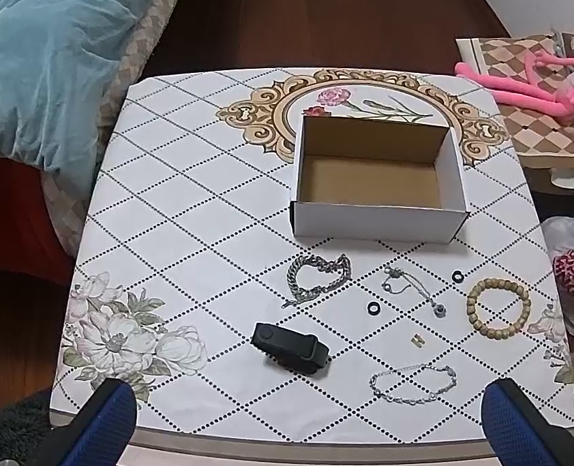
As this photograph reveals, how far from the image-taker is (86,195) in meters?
0.521

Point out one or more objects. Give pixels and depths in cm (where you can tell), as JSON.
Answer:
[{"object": "pearly bracelet", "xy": [411, 385]}, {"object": "black band", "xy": [291, 347]}, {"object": "patterned table", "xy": [180, 233], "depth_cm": 46.8}, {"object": "chunky silver chain bracelet", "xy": [316, 277]}, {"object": "thin silver chain", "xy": [403, 281]}, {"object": "wooden bead bracelet", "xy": [500, 306]}]

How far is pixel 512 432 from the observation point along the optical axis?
86mm

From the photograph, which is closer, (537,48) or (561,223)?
(561,223)

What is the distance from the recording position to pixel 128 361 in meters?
0.396

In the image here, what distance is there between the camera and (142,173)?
0.513m

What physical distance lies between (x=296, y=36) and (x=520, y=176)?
3.590ft

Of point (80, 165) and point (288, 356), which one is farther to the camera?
point (80, 165)

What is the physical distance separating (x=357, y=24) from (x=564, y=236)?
3.446 ft

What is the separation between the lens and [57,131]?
0.460 m

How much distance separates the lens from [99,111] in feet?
1.766

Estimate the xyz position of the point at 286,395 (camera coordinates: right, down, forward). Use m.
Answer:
(-0.001, 0.154, 0.378)

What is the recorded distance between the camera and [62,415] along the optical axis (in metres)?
0.367

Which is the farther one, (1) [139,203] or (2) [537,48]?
(2) [537,48]

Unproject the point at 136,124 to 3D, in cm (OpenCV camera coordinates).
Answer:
(-21.4, -15.6, 55.6)

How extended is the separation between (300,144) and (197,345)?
0.759 ft

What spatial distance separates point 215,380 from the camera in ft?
1.267

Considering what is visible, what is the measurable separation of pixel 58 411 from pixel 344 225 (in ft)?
1.205
